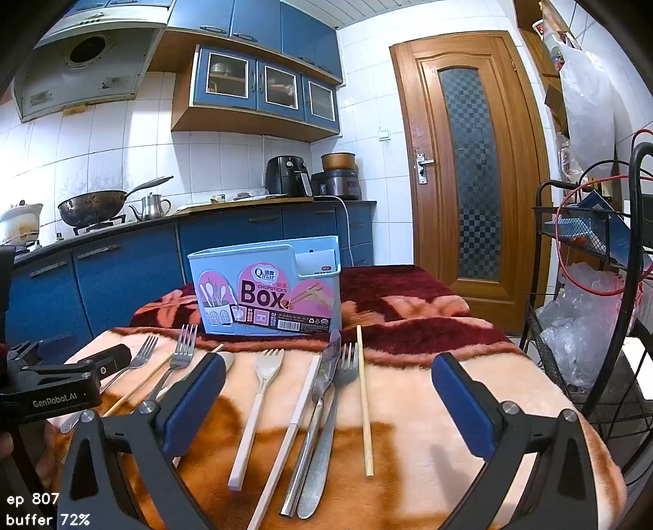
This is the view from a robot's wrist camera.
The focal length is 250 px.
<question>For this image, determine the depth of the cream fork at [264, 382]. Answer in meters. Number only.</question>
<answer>0.201</answer>
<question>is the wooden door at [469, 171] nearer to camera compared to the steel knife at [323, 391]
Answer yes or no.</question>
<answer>no</answer>
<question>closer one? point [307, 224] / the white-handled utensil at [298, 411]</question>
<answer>white-handled utensil at [298, 411]</answer>
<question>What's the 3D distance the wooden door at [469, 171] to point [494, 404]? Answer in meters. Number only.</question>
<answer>1.433</answer>
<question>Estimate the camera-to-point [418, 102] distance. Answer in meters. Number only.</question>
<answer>1.112</answer>
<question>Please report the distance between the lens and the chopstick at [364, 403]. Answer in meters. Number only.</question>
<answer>0.167</answer>
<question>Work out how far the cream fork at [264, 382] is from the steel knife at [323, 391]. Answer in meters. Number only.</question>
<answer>0.053</answer>
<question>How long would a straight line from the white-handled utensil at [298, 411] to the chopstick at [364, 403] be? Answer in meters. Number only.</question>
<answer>0.048</answer>
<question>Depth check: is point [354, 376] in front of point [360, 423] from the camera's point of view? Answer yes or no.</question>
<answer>no</answer>
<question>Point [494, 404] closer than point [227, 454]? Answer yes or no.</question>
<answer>yes</answer>
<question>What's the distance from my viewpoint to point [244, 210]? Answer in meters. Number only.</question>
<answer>0.898</answer>
